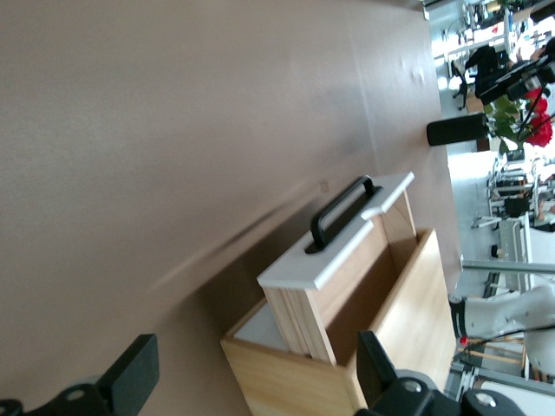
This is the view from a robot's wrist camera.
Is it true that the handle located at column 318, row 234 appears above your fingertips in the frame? Yes.
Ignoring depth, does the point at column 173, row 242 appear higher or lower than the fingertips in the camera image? Higher.
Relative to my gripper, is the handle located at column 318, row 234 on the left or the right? Right.
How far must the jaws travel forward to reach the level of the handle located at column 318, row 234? Around 24 cm.
